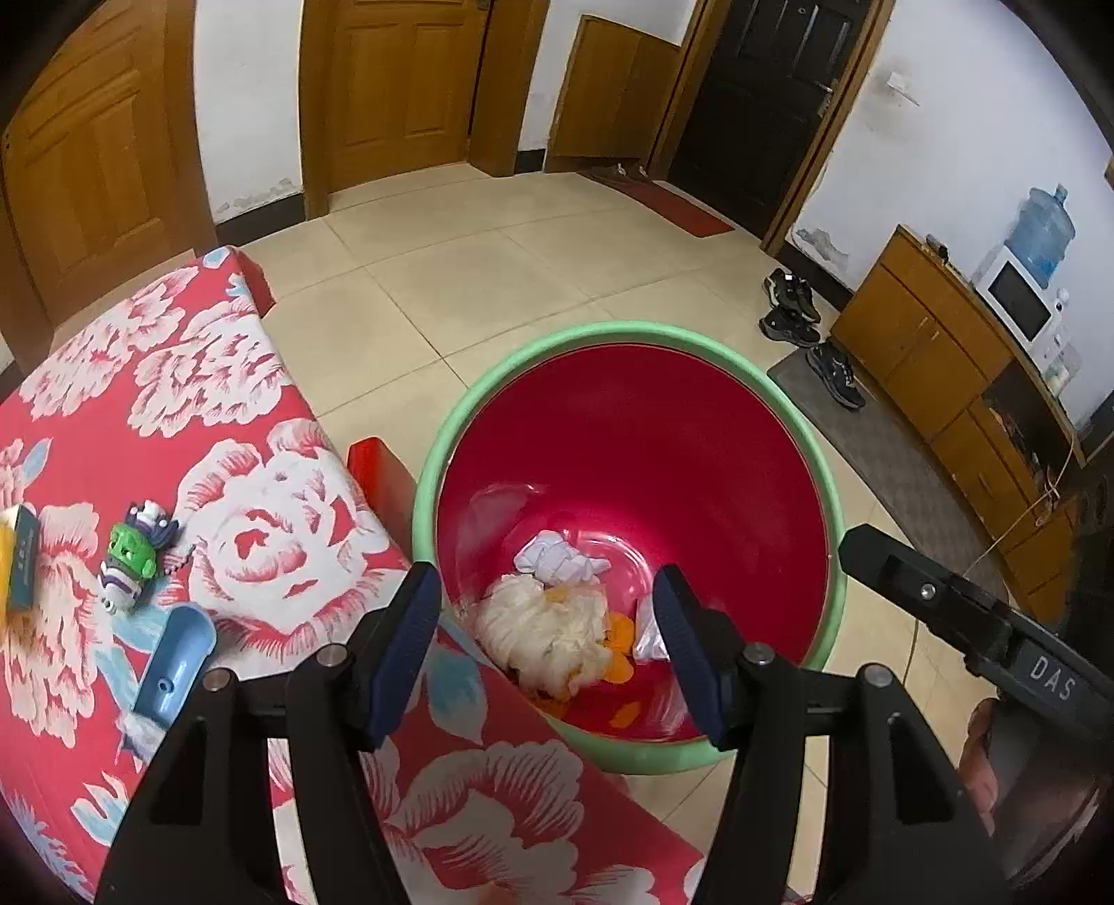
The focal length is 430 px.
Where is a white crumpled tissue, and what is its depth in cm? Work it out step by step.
Pixel: (557, 560)
Endpoints: (525, 545), (589, 581)
Apparent size = sqrt((589 - 525)^2 + (581 - 545)^2) = 73 px
Physical size ≈ 7.1 cm
Distance from the camera = focal length * physical size / apparent size = 430 * 7.1 / 73 = 41.8 cm
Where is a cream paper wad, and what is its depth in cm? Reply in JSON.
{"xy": [539, 630], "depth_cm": 35.1}
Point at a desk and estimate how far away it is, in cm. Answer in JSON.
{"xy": [208, 432], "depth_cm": 14.7}
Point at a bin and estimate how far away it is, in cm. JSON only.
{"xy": [487, 389], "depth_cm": 23.1}
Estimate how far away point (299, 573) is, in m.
0.126
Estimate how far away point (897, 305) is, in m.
1.038
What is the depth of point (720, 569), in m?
0.344
